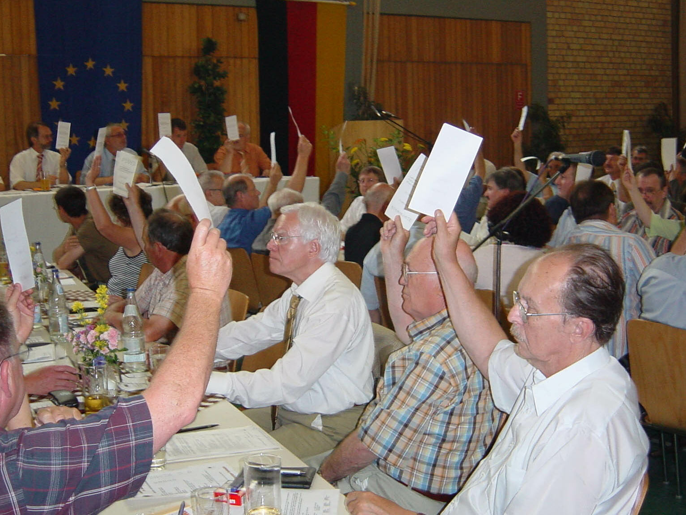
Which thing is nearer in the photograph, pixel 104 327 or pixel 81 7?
pixel 104 327

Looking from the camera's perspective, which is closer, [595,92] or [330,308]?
[330,308]

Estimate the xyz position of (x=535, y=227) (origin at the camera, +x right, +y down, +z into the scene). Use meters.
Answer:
(1.03, -0.16, 4.15)

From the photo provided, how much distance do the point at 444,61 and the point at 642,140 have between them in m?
4.14

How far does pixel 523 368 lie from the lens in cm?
203

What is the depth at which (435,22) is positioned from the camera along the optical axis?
480 inches

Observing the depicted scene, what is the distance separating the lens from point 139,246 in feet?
15.7

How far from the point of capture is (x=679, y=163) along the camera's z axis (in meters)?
7.87

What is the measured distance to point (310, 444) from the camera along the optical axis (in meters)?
2.71

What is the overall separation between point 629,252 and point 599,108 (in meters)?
10.2

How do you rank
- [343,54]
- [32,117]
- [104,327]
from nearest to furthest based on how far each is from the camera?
1. [104,327]
2. [32,117]
3. [343,54]

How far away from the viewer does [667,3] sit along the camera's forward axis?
549 inches

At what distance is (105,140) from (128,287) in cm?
410

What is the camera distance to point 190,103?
10257 millimetres

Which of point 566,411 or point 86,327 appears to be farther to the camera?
point 86,327

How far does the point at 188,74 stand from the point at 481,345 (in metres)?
8.86

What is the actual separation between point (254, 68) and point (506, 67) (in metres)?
4.52

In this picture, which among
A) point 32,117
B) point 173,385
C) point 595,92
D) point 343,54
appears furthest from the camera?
point 595,92

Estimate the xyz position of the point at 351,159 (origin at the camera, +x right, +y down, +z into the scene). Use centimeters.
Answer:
(10, -122, 964)

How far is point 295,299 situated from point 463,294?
943 mm

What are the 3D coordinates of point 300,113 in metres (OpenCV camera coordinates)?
(-0.60, -2.03, 10.94)

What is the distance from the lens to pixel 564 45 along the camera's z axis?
43.3ft

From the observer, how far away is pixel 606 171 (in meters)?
8.35
